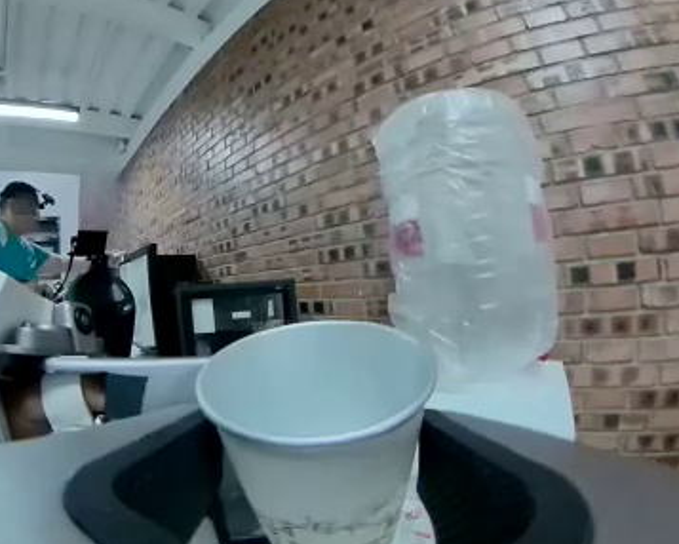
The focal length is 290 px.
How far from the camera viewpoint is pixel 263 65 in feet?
3.636

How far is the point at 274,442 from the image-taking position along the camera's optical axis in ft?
0.184

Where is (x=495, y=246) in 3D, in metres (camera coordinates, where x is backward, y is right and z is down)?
(-0.339, 0.196, -0.032)

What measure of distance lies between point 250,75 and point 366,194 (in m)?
0.911

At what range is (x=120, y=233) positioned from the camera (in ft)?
8.494

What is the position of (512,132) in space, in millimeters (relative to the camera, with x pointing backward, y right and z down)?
(-343, 239, -191)

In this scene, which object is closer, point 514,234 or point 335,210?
point 514,234

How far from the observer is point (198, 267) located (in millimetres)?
1499

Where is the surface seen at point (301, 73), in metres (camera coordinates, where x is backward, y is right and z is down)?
(-0.977, -0.139, -0.770)

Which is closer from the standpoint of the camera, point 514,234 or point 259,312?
point 514,234

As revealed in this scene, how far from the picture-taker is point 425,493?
78 millimetres

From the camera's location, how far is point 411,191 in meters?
0.394

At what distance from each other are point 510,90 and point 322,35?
732mm

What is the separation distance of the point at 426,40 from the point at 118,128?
3.003m

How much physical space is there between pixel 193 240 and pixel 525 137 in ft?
5.311

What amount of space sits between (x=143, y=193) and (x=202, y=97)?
110.3cm

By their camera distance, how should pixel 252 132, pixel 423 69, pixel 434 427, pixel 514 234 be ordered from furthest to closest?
pixel 252 132 → pixel 423 69 → pixel 514 234 → pixel 434 427

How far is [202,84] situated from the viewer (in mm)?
1444

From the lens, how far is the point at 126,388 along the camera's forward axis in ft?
0.313

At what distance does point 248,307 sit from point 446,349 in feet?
2.084

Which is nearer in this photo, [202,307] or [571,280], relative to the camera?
[571,280]

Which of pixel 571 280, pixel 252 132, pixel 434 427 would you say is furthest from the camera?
pixel 252 132

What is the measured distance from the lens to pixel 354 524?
6.8cm
